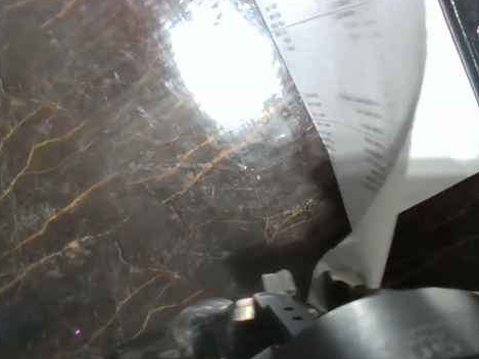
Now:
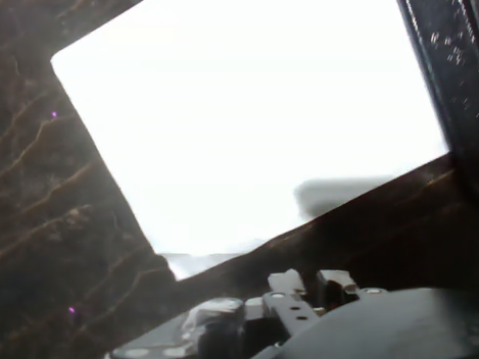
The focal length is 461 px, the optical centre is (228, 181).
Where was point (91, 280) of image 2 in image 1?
[97, 320]
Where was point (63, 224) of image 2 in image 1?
[62, 259]
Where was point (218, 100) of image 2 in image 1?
[229, 112]
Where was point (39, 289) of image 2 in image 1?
[40, 330]
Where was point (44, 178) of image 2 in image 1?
[39, 209]
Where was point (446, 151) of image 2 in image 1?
out of view
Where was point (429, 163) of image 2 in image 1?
out of view
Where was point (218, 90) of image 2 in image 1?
[229, 101]
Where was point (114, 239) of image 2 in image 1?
[120, 272]
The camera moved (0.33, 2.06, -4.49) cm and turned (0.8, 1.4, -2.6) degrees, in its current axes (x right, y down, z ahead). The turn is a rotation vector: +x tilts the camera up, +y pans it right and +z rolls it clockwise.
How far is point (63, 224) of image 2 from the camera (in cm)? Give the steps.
Same point in image 1: (62, 259)
Lens distortion: small
Corrected for the turn = (62, 259) rotated by (-0.8, -1.4, 2.6) degrees = (45, 258)
Disparity in y = 258 - 224 = 34 px
Pixels from centre = 258 - 181 = 77 px
Depth = (focal length · move down - pixels from centre · move ahead) / disparity = (461 · 2.06 - 77 · (-4.49)) / 34 = (949.66 - (-345.73)) / 34 = 1295.39 / 34 = 38.1 cm
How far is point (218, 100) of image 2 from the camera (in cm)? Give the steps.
Same point in image 1: (229, 112)
Lens distortion: small
Corrected for the turn = (229, 112) rotated by (-0.8, -1.4, 2.6) degrees = (221, 118)
Disparity in y = 118 - 100 = 18 px
Pixels from centre = 118 - 181 = -63 px
Depth = (focal length · move down - pixels from centre · move ahead) / disparity = (461 · 2.06 - (-63) · (-4.49)) / 18 = (949.66 - 282.87) / 18 = 666.79 / 18 = 37.0 cm
